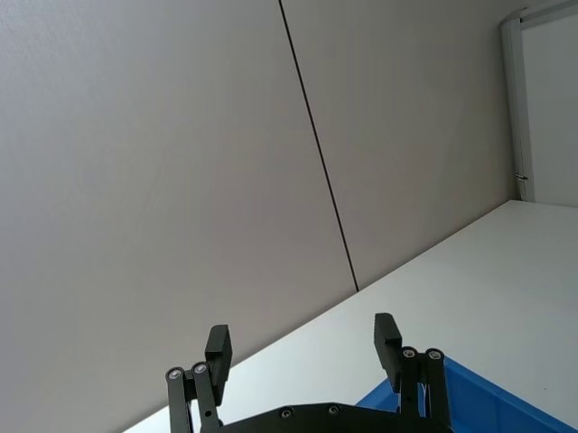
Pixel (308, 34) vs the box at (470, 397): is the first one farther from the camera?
Yes.
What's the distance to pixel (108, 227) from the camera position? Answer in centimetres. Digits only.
42.2
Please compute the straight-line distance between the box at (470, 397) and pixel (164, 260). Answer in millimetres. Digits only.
366
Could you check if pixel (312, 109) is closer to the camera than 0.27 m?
No.
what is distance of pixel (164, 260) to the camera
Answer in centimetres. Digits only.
45.7
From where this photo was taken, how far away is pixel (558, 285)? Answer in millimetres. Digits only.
478
